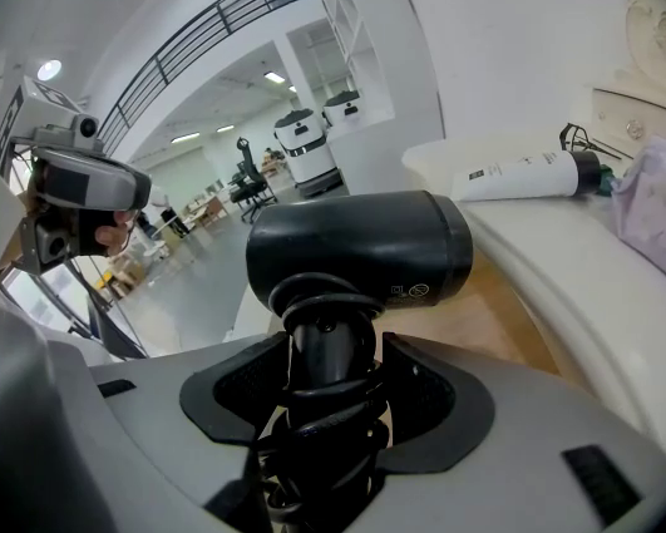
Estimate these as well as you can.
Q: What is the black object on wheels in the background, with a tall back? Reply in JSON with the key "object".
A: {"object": "office chair"}
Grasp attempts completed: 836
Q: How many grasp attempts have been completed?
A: 836 grasp attempts
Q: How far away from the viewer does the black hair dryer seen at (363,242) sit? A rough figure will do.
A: The estimated depth of the black hair dryer seen at (363,242) from the camera is 85 millimetres.
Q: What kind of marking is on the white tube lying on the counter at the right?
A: Small dark printed text
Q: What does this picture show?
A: A black hair dryer with its cord coiled around the handle is held up close to the camera beside a white counter, with a large indoor workspace in the background.
